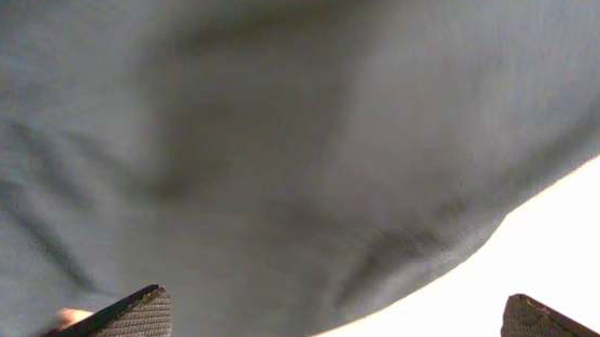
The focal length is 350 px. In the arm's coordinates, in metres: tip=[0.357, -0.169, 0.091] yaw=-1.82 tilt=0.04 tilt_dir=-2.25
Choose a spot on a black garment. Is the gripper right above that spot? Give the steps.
Black garment: at (274, 144)
Spot straight below the gripper: (331, 160)
Offset right in the picture ≈ -0.028 m
Offset up in the picture ≈ 0.009 m
Picture right, in the arm's axes = (cos(yaw), sin(yaw)) = (cos(-1.82), sin(-1.82)) = (-0.247, -0.969)
Picture up, in the arm's axes = (-sin(yaw), cos(yaw)) = (0.969, -0.247)
Move = offset right · picture right + offset up · picture up = -0.028 · (-0.247, -0.969) + 0.009 · (0.969, -0.247) = (0.016, 0.025) m
Target = tip + move = (0.357, -0.169) + (0.016, 0.025) = (0.373, -0.144) m
Length of the move = √(0.016² + 0.025²) = 0.030 m
Lined up (within 0.02 m)? 0.030 ≥ 0.02, so no
